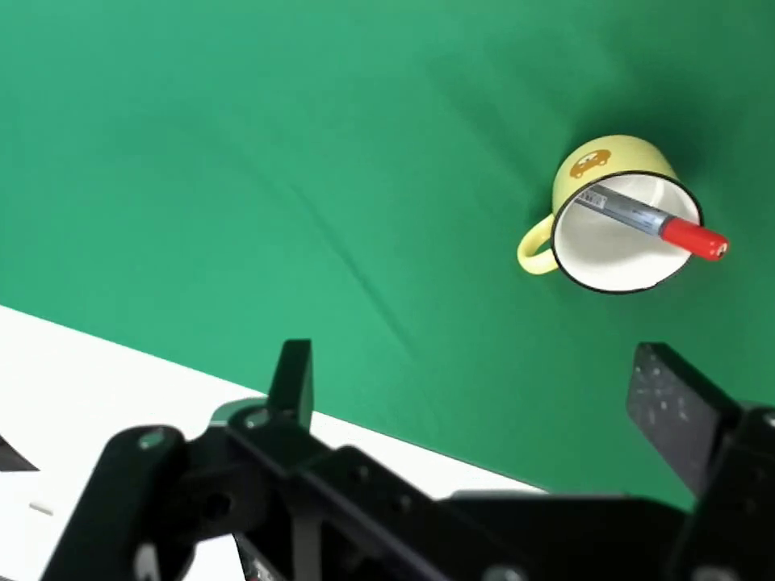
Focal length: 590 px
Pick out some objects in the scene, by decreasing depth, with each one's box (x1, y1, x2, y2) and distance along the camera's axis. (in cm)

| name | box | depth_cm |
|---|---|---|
| yellow enamel mug | [517, 136, 703, 293] | 44.9 |
| red marker pen | [575, 184, 729, 261] | 37.9 |

